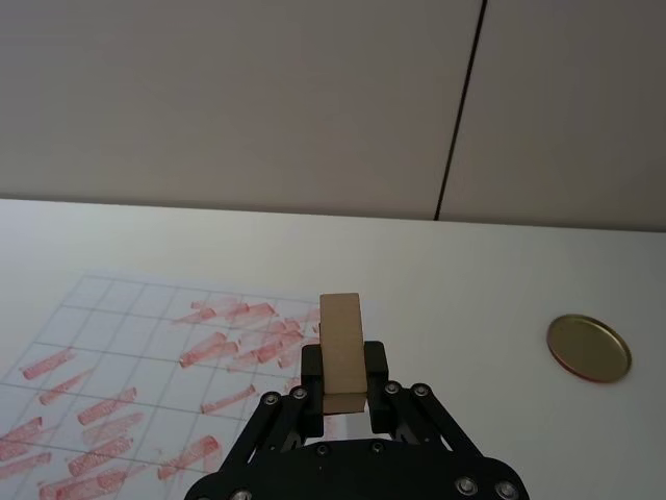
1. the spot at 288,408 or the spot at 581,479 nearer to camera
spot at 288,408
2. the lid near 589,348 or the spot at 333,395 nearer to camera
spot at 333,395
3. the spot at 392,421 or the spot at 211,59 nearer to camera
spot at 392,421
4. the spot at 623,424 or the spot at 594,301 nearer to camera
spot at 623,424
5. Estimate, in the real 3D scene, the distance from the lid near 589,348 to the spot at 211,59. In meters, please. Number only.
0.414
